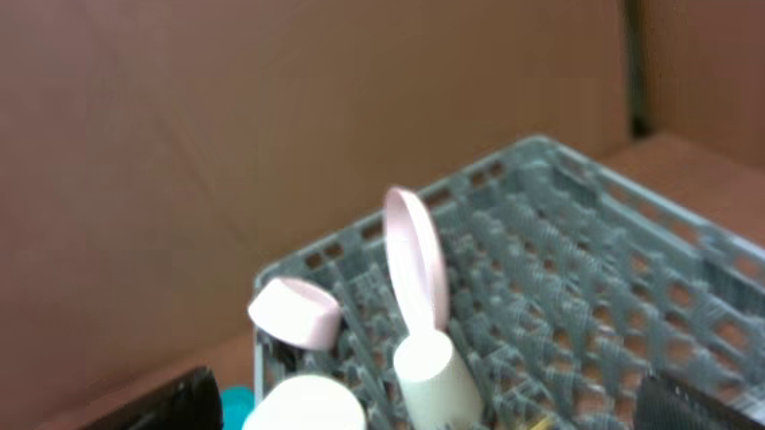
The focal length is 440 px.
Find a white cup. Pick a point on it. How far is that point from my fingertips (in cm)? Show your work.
Where the fingertips would meet: pixel (425, 392), depth ≈ 9.5 cm
White cup: pixel (444, 401), depth ≈ 39.5 cm
Ahead = object depth - fingertip depth = 39.5 - 9.5 = 30.0 cm
Right of the fingertips ≈ 1.7 cm
Down from the fingertips ≈ 11.8 cm
Distance = √(ahead² + right² + down²) = √(30.0² + 1.7² + 11.8²) = 32.3 cm
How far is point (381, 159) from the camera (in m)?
0.648
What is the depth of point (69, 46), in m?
0.480
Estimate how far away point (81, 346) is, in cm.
66.5
